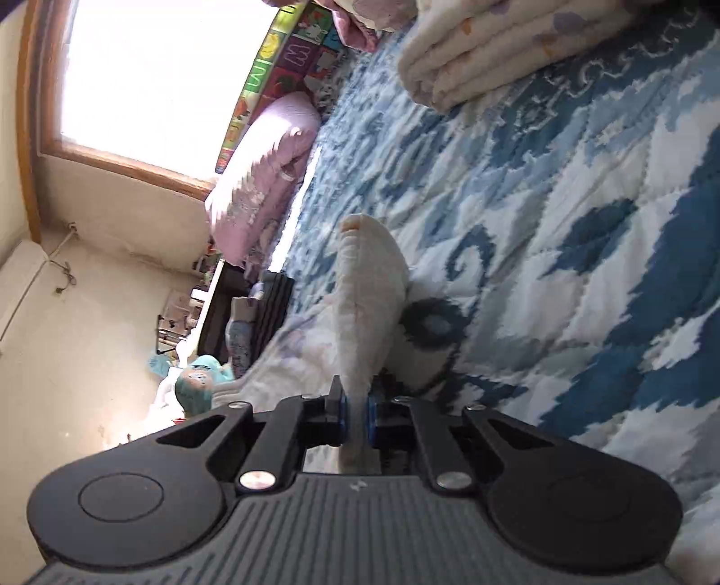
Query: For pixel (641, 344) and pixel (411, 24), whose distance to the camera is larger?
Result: pixel (411, 24)
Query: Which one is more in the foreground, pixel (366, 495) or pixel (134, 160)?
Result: pixel (366, 495)
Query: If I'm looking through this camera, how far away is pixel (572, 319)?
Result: approx. 10.4 cm
